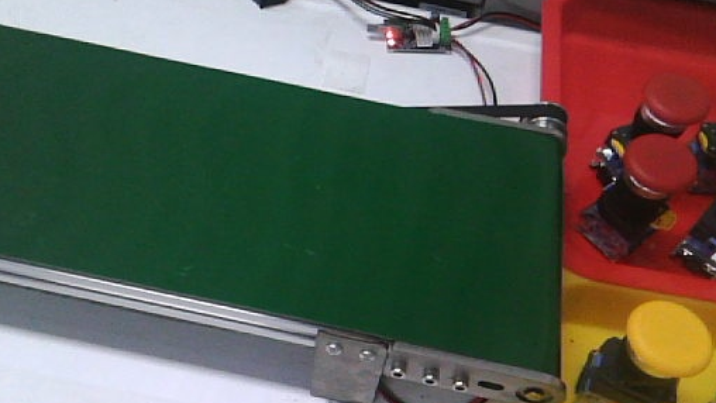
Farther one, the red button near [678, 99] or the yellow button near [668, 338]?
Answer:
That would be the red button.
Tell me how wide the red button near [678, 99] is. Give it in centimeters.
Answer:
Somewhere near 3.5 cm.
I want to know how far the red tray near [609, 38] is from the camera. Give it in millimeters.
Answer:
Roughly 525 mm.
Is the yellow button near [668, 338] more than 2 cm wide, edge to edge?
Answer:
Yep
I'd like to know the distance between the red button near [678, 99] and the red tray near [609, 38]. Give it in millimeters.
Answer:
They're about 153 mm apart.
